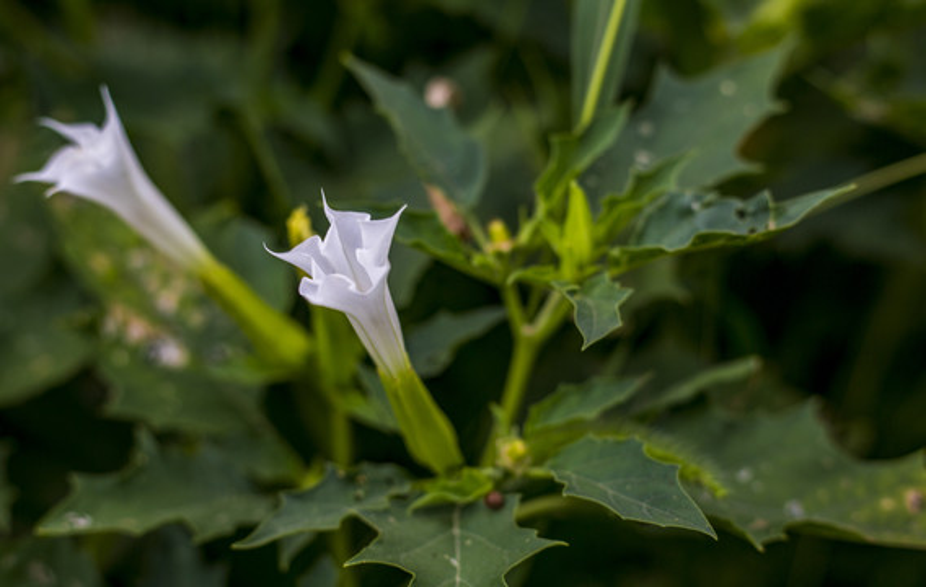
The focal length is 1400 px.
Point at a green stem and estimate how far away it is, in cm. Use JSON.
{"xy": [522, 359], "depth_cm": 40.2}
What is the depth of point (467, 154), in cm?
41.6
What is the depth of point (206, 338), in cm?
47.4
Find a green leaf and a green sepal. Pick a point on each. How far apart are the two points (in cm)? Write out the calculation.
Green leaf: at (713, 224), depth ≈ 36.1 cm
Green sepal: at (423, 421), depth ≈ 37.0 cm
Difference in the image plane ≈ 9.1 cm
Depth difference = 37.0 - 36.1 = 0.9 cm
Straight-line distance = sqrt(difference in the image plane^2 + depth difference^2) = sqrt(9.1^2 + 0.9^2) = 9.1 cm
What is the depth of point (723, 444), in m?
0.44
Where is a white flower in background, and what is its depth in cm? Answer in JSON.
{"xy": [118, 185], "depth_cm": 39.6}
